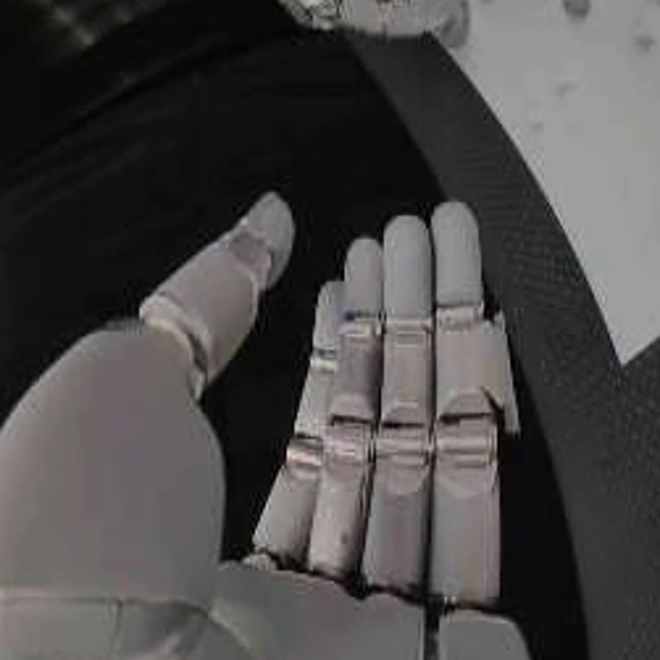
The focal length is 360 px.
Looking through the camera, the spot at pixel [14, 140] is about 1077 mm away.
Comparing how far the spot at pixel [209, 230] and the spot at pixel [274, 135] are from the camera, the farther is the spot at pixel [274, 135].
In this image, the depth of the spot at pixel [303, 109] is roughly 1086 mm.
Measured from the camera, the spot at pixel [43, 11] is 795 mm away.
